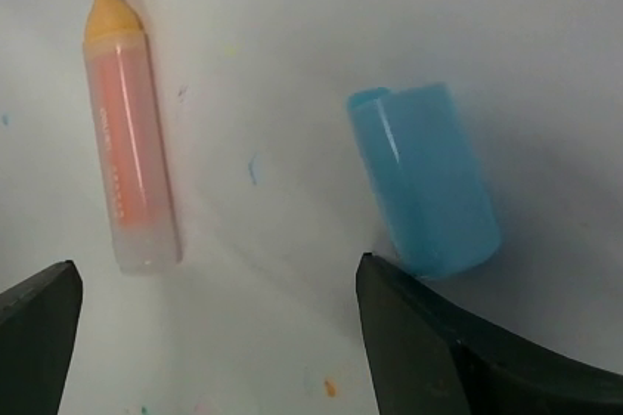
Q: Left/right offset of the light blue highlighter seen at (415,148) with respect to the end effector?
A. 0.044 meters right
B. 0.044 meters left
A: A
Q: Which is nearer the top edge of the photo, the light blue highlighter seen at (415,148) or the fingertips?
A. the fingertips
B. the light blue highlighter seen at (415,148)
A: B
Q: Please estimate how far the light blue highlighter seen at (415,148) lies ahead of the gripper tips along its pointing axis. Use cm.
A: 0.8 centimeters
